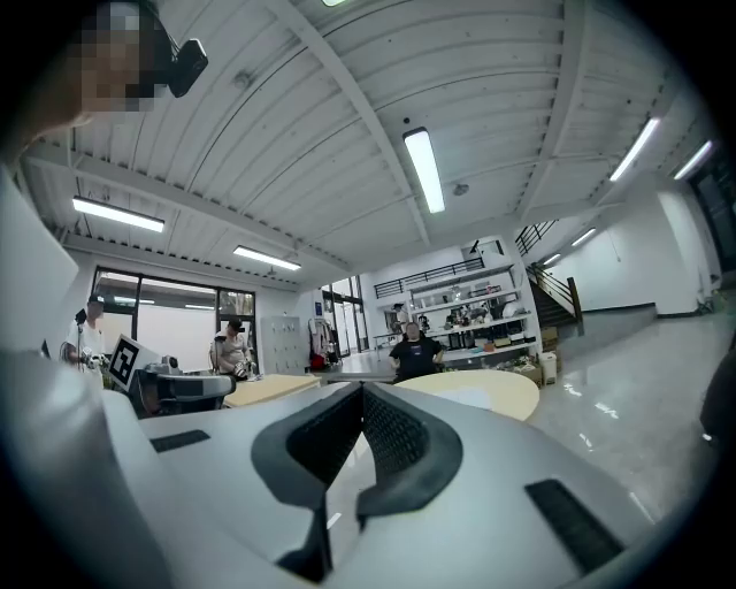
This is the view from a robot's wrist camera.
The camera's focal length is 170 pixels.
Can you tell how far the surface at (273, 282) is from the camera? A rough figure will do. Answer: 4.1 m
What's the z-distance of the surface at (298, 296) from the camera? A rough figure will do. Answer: 5.0 m
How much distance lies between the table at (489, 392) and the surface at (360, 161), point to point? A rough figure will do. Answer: 2.2 m
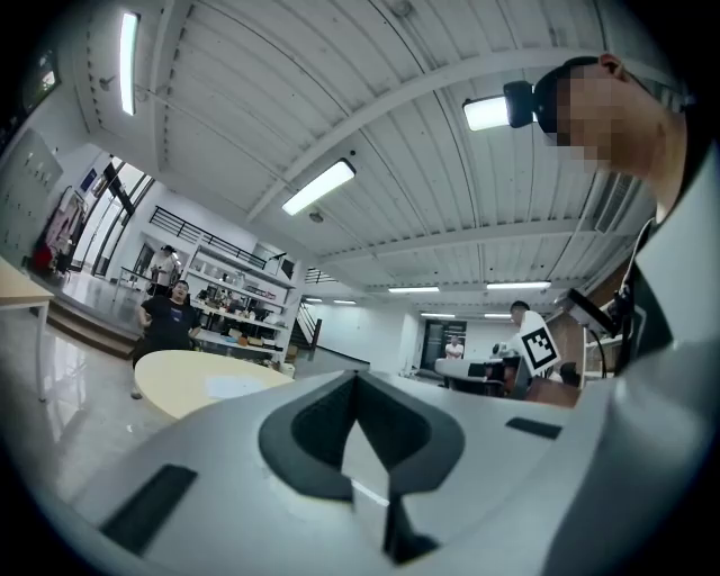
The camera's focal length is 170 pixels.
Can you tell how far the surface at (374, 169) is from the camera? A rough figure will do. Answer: 1.6 m
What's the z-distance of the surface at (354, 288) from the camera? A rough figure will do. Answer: 5.1 m
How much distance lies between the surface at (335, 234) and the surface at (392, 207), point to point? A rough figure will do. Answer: 1.3 m
